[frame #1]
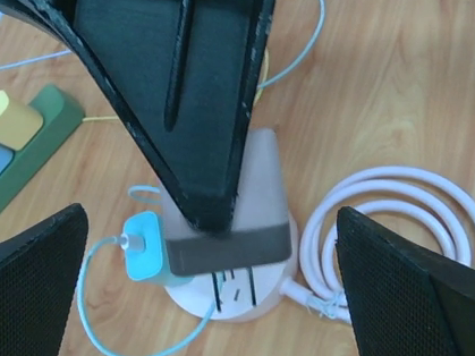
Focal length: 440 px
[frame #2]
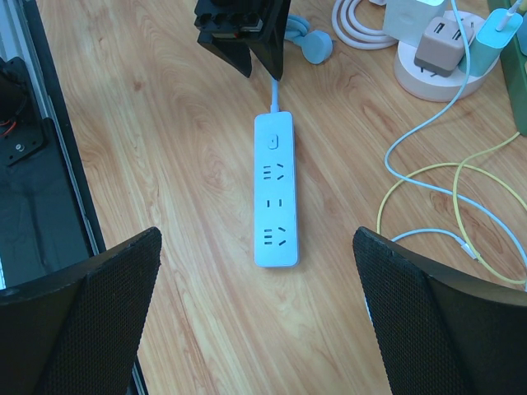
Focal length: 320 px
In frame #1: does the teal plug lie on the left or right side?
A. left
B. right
A. left
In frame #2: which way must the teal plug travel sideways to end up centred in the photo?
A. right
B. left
B. left
